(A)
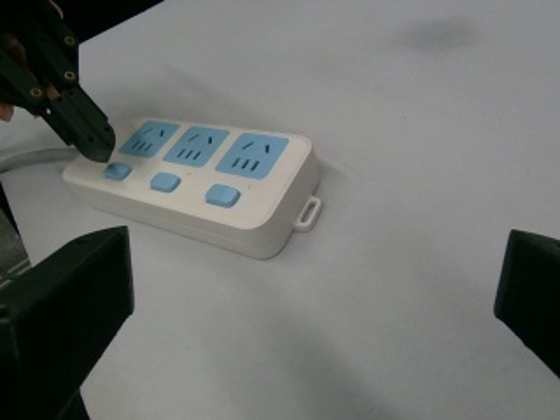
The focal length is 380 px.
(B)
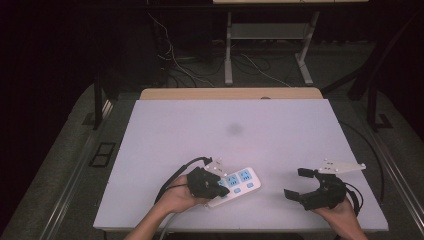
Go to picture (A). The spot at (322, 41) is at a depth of 346 mm.
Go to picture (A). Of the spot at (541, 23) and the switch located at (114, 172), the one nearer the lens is the switch located at (114, 172).
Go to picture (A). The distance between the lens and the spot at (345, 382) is 157 mm.
